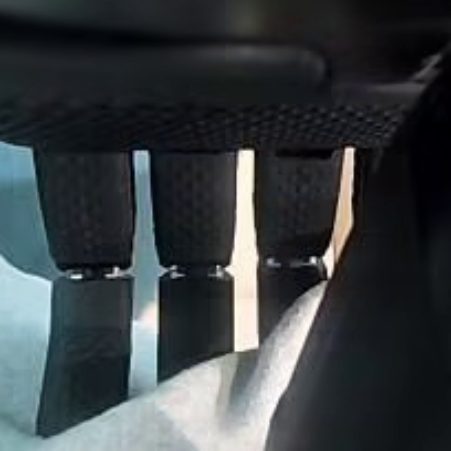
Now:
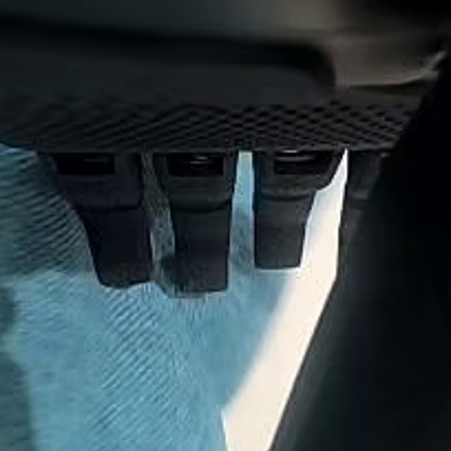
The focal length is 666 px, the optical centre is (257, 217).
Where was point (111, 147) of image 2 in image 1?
on the gripper
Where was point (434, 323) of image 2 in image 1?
on the gripper
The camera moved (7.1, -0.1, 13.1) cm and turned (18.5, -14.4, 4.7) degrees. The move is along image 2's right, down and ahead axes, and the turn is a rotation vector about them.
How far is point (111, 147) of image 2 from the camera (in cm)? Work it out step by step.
Match in image 1: it moves with the camera, so can't triangulate
Depth ≈ 9.5 cm
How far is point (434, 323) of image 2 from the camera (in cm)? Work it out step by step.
Match in image 1: it moves with the camera, so can't triangulate
Depth ≈ 6.9 cm
